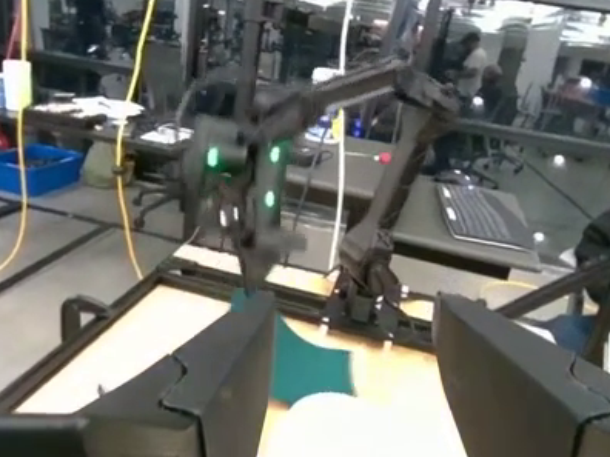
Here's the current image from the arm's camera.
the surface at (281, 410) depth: 25.5 inches
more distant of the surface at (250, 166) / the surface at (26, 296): the surface at (26, 296)
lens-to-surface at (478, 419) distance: 3.3 inches
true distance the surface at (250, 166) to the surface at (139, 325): 12.7 inches
